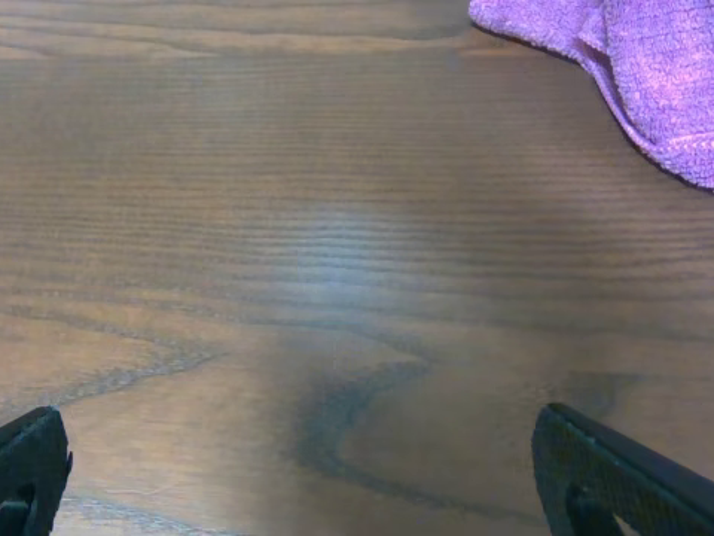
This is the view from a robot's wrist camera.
The alignment correction needed for the cloth at (676, 54) in the gripper's own frame is 16.1 cm to the right and 6.9 cm up.
The distance between the lens and the cloth at (676, 54) is 20.2 cm.
